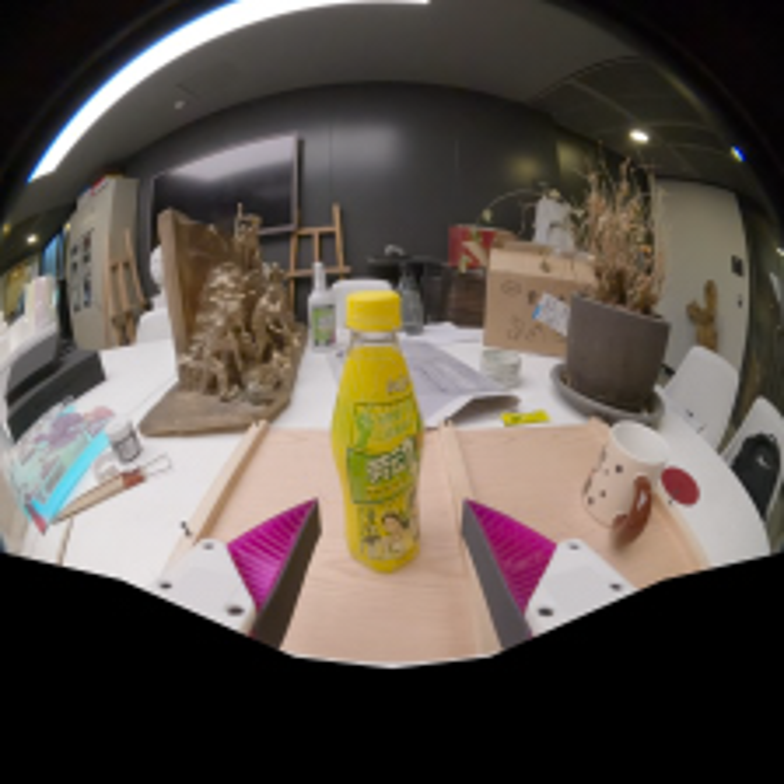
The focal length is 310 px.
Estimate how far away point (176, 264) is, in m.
0.424
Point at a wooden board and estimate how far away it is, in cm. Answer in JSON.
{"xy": [435, 607], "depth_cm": 20.4}
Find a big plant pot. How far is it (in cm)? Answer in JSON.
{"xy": [614, 355], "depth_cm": 41.0}
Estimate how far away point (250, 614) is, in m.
0.062
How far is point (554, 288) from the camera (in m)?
0.684
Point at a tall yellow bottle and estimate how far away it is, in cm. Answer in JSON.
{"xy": [376, 421], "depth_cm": 17.7}
